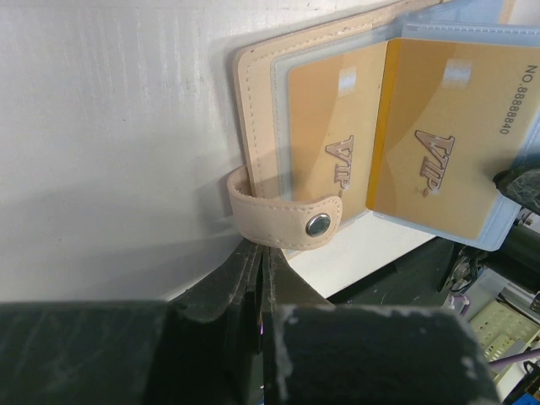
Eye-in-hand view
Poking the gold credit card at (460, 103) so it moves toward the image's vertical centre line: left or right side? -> Right.
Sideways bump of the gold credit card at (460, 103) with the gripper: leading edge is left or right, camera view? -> Right.
